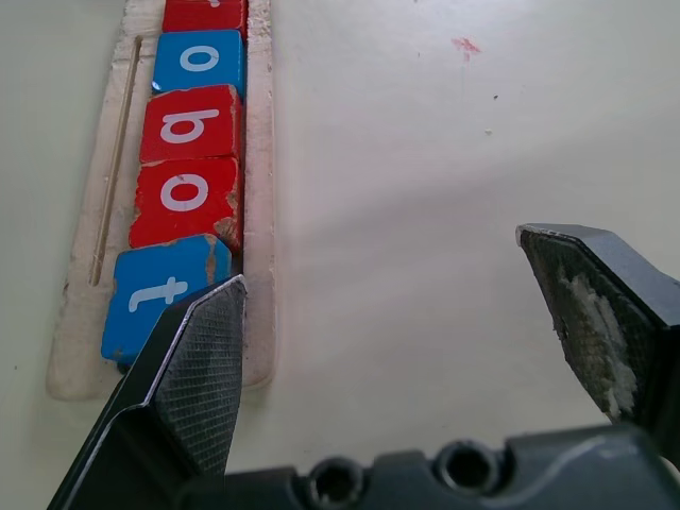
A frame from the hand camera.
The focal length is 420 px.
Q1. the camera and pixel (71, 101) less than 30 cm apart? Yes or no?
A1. yes

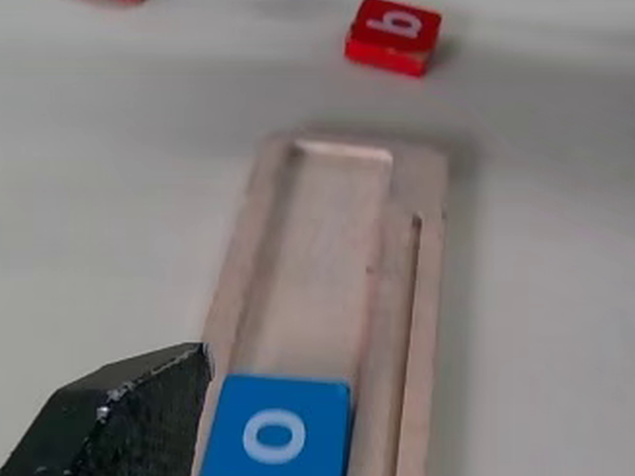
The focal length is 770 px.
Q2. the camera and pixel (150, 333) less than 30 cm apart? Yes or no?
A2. yes

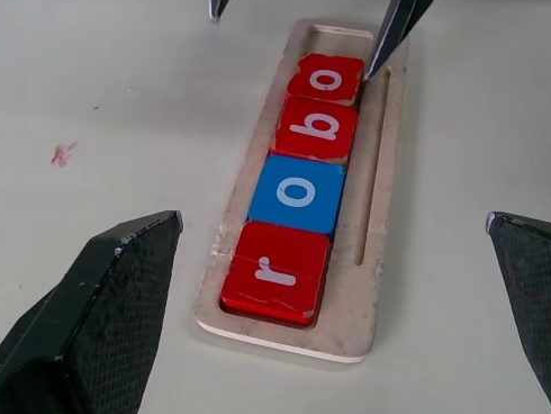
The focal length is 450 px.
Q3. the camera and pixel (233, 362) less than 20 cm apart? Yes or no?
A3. yes

